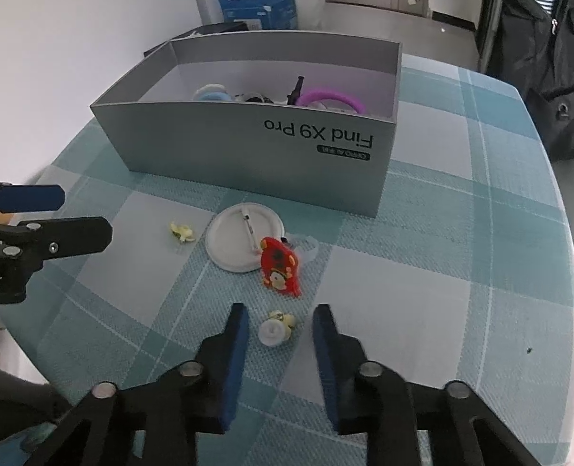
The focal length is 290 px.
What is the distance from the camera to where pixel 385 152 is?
11.5 cm

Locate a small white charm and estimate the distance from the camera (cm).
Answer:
(272,331), 11.8 cm

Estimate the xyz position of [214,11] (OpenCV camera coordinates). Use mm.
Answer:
(-341, -1065, 1085)

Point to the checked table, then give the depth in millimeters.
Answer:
(441, 287), 128 millimeters

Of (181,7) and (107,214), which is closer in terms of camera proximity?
(107,214)

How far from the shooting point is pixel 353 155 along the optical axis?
12.3 centimetres

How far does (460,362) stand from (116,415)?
0.435 feet

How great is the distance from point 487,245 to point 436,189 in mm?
46

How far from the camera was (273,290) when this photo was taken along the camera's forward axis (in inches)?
5.45

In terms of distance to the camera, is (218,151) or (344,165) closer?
(344,165)

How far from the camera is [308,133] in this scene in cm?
12.1

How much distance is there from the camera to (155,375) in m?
0.119

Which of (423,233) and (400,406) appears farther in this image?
(423,233)

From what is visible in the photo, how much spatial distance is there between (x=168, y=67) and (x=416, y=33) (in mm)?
1857

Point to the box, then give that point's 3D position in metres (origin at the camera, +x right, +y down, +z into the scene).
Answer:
(255, 154), at (-0.016, -0.039, 0.143)

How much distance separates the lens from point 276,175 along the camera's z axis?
15.2cm

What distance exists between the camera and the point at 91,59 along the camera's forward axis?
2.301 ft

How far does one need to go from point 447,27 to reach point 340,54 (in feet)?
7.347

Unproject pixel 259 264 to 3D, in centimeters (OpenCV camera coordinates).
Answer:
(-1.4, 1.6, 14.4)

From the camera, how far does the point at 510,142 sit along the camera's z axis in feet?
0.578
